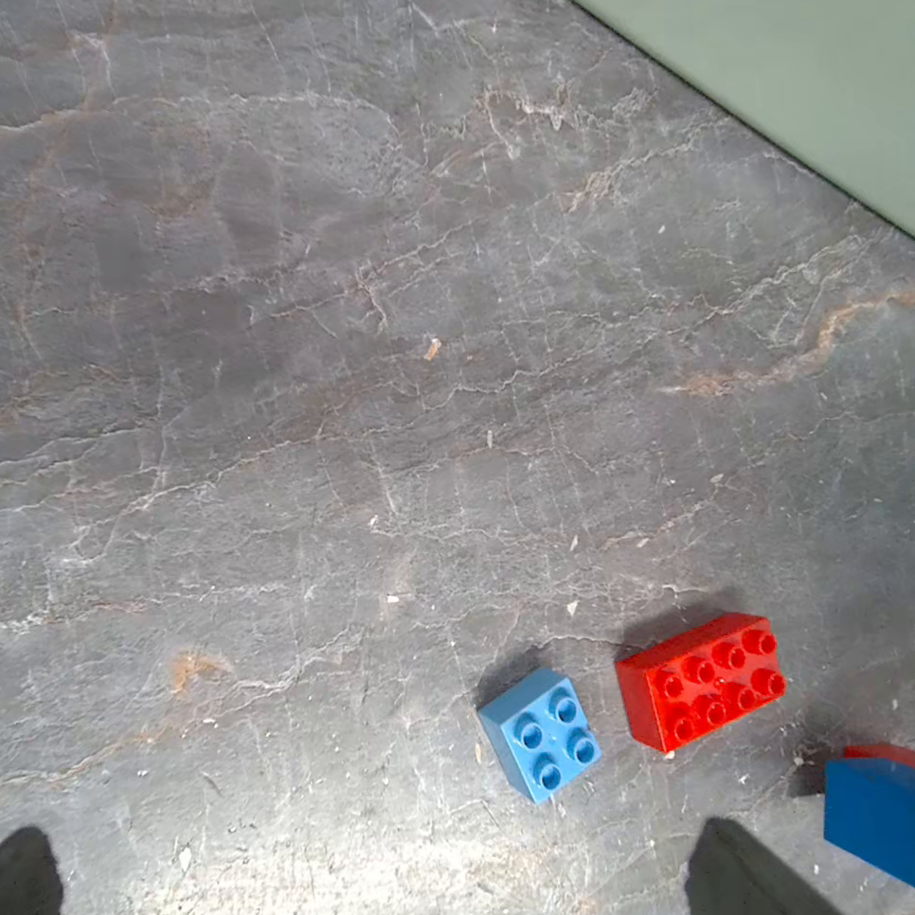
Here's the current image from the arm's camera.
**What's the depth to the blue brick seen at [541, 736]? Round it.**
23 centimetres

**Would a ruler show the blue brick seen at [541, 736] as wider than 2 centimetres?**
yes

